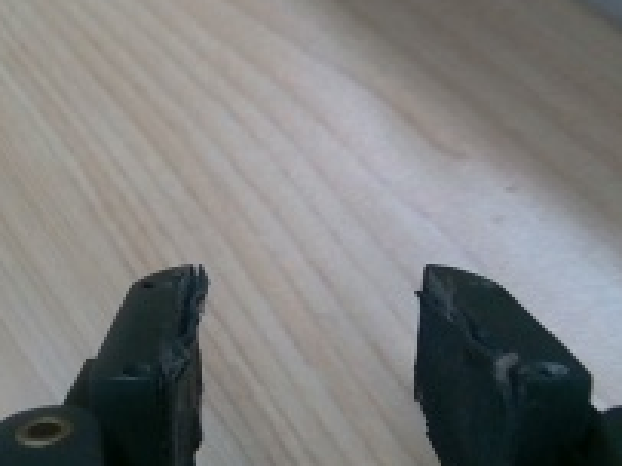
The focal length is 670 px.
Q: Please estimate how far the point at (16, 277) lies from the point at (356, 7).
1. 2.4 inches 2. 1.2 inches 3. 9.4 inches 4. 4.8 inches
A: 4
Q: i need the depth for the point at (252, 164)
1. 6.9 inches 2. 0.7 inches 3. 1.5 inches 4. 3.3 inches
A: 1
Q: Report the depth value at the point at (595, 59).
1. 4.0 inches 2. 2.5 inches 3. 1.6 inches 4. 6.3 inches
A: 4
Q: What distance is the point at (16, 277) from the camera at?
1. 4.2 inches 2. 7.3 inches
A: 2
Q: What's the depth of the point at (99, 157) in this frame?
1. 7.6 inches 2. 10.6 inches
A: 1
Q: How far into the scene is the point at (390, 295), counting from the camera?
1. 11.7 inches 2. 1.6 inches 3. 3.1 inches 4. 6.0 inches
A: 4
